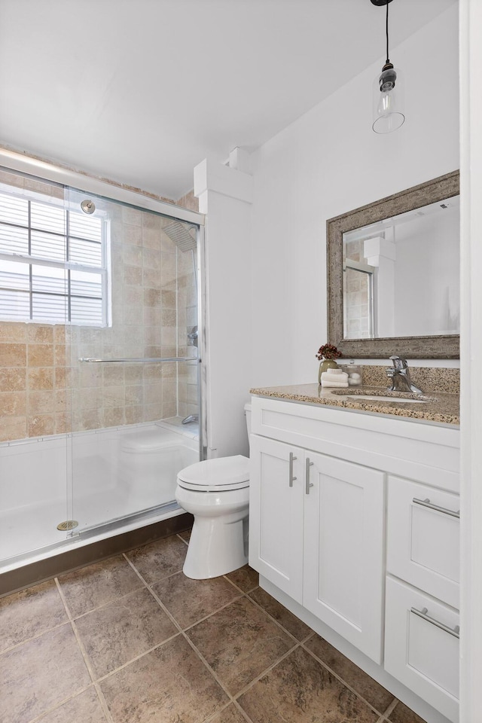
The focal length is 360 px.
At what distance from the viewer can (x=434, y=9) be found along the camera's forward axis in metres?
1.51

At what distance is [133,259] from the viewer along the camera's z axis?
2072 mm

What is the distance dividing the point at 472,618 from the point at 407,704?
0.92m

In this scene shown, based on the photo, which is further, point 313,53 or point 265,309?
point 265,309

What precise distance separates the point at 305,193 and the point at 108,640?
2382mm

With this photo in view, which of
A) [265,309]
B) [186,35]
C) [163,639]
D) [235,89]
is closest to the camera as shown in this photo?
[163,639]

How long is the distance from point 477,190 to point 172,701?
155 cm

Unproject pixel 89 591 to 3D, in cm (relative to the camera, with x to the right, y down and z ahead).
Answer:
(-69, 104, 163)

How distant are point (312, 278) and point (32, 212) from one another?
206 cm

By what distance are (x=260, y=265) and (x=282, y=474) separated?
1.51m

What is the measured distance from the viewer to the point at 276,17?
1.56 m

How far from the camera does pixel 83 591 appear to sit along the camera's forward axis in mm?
1632

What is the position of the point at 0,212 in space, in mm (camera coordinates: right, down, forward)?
(-1660, -1026, 2479)

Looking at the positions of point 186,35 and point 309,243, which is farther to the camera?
point 309,243

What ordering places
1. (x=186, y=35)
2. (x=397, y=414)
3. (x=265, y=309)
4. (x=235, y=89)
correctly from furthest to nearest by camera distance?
1. (x=265, y=309)
2. (x=235, y=89)
3. (x=186, y=35)
4. (x=397, y=414)

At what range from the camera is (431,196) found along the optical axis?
1.56 metres

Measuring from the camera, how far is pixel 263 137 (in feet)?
7.82

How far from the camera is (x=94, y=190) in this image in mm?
1924

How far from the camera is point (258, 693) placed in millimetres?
1156

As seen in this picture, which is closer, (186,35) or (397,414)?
(397,414)

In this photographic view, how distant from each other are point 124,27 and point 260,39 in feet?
1.99

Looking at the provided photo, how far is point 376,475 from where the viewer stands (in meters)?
1.13

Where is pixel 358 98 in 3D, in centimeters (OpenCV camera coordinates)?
(61, -137, 187)
